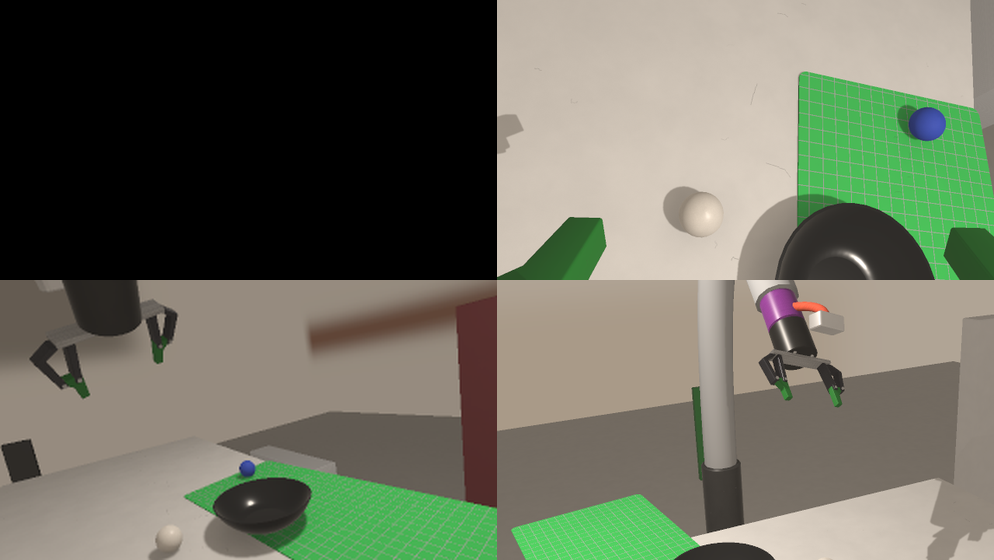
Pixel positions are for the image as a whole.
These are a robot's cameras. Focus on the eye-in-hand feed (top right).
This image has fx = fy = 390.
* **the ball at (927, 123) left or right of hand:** Right.
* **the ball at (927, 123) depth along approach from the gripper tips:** 32.9 centimetres.
